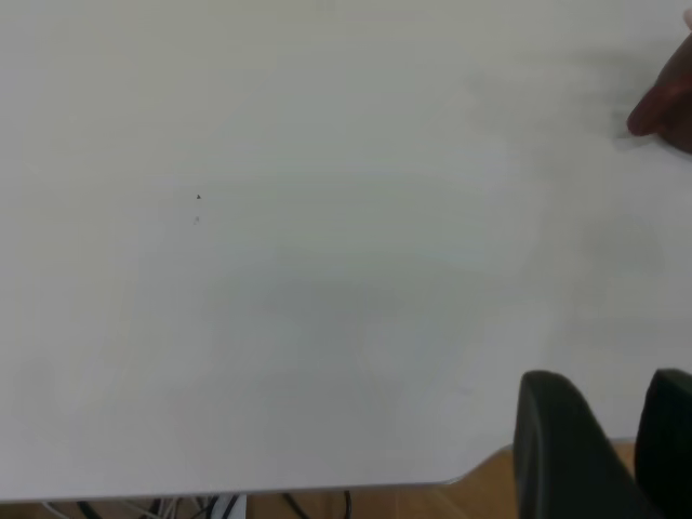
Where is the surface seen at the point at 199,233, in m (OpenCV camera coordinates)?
(-0.126, -0.028, 0.541)

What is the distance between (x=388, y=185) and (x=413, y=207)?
2.9 cm

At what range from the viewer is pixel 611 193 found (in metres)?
0.56

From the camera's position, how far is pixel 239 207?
55.2 cm

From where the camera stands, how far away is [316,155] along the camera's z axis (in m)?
0.57

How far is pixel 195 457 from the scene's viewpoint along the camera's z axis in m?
0.46

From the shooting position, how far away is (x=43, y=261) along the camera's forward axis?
53.1cm

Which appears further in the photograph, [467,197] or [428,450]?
[467,197]

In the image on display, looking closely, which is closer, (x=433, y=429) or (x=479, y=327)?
(x=433, y=429)

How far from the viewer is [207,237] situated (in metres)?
0.54

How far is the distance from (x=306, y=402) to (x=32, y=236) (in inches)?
10.41

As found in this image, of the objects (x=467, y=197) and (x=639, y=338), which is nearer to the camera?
(x=639, y=338)

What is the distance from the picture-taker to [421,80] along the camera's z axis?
0.61 meters

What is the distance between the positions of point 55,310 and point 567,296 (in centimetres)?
39.3

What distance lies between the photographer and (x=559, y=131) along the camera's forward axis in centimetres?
58.3

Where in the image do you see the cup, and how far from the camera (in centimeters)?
(668,107), 52.4 centimeters

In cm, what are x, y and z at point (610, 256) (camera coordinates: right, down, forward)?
(20.3, -0.8, 52.8)

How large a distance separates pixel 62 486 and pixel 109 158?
0.27m
